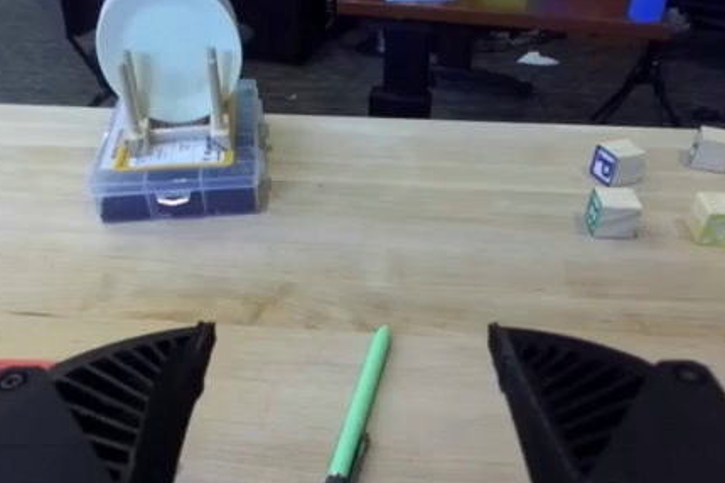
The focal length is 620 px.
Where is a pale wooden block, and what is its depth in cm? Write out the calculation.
Position in the image: (719, 218)
Opposite edges: (717, 193), (717, 245)
Size in pixels = 245 - 193 = 52 px
Physical size ≈ 4.0 cm
Depth = focal length × physical size / size in pixels = 620 × 4.0 / 52 = 47.7 cm
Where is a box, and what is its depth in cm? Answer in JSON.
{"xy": [167, 193], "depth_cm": 48.0}
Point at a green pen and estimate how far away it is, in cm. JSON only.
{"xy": [348, 446], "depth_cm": 32.7}
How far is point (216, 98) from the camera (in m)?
0.515
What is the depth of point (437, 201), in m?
0.523
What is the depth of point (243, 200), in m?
0.499
